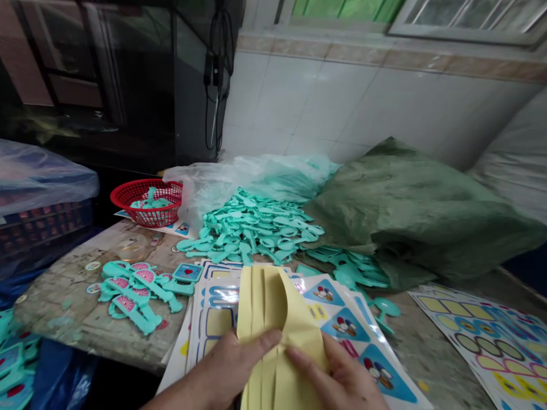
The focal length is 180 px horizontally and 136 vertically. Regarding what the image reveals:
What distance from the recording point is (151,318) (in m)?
0.242

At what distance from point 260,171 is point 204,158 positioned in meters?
0.593

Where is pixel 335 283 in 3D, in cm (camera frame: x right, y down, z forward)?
(11.7, 20.5, 38.1)

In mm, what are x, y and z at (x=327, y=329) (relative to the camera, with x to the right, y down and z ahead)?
(84, 267, 307)

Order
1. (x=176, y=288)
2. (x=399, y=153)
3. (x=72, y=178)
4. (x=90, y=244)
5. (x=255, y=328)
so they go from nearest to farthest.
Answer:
(x=255, y=328), (x=176, y=288), (x=90, y=244), (x=72, y=178), (x=399, y=153)

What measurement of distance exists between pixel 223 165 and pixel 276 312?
42.4 centimetres

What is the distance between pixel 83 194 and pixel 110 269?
36.0 centimetres

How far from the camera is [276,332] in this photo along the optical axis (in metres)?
0.222

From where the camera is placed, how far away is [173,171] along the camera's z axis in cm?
42.8

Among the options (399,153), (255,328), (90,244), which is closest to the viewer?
(255,328)

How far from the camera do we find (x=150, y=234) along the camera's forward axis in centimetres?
41.7

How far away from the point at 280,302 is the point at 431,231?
16.42 inches

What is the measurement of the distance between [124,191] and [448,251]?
849mm

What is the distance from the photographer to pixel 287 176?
26.12 inches

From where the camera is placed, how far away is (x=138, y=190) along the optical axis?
44.3cm

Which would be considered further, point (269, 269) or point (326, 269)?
point (326, 269)

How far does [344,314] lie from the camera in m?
0.326

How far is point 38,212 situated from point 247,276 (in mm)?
663

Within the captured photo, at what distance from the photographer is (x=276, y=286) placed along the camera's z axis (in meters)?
0.246

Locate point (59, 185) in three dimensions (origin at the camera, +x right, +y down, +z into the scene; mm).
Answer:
(-581, -74, 371)

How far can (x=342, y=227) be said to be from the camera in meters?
0.522

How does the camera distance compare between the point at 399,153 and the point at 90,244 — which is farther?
the point at 399,153

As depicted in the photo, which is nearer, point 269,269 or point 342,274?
point 269,269
